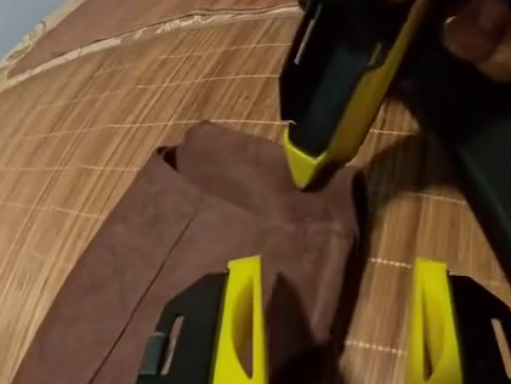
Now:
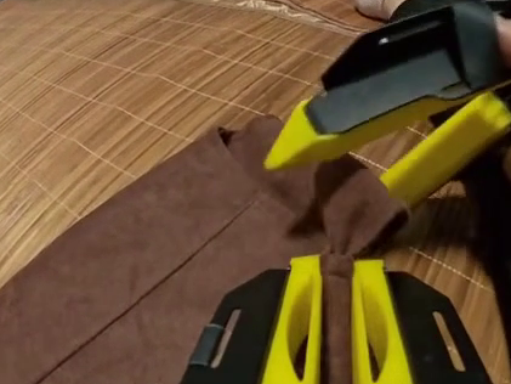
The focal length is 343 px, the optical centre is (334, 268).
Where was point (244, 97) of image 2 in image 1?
[180, 113]
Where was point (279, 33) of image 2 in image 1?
[197, 43]
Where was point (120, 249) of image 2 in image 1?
[107, 281]
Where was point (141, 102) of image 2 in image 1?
[97, 153]
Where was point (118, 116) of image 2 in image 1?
[82, 172]
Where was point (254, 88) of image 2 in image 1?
[186, 101]
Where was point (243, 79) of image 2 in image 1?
[175, 97]
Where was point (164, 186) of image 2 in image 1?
[127, 216]
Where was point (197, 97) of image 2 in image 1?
[141, 129]
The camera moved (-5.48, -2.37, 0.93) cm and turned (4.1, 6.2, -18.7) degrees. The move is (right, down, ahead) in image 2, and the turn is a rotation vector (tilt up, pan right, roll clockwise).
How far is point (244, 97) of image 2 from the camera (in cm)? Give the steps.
Same point in image 1: (180, 113)
Lens distortion: too large to triangulate
Estimated depth ≈ 33.1 cm
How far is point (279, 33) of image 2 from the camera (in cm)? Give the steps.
Same point in image 1: (197, 43)
Lens distortion: too large to triangulate
Estimated depth ≈ 40.8 cm
